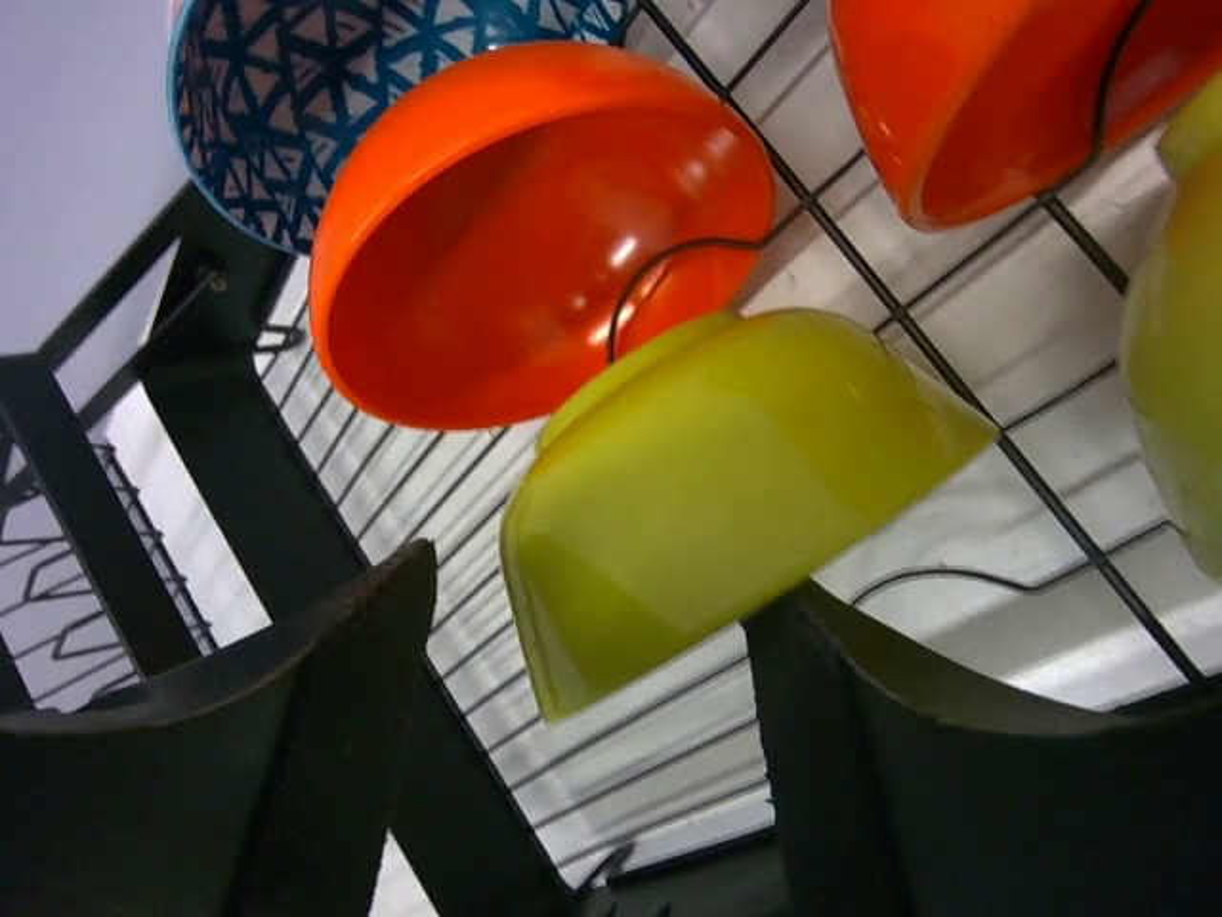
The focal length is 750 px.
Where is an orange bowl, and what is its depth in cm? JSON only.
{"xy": [535, 230], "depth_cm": 19.2}
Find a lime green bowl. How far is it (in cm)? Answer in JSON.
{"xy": [726, 478], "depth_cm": 11.6}
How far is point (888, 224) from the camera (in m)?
0.186
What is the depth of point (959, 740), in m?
0.064
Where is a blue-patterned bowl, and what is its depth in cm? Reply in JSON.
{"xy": [363, 77], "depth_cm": 21.3}
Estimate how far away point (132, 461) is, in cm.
48.7
